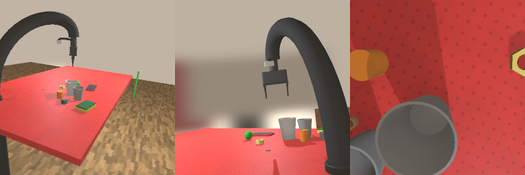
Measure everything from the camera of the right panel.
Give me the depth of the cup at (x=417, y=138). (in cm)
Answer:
33.7 cm
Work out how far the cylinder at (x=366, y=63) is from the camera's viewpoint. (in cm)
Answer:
30.1 cm
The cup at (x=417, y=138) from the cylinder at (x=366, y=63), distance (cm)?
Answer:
11.8 cm
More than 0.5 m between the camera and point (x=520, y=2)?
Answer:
no
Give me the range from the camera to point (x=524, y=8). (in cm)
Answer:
31.5 cm
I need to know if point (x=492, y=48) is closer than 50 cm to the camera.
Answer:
yes
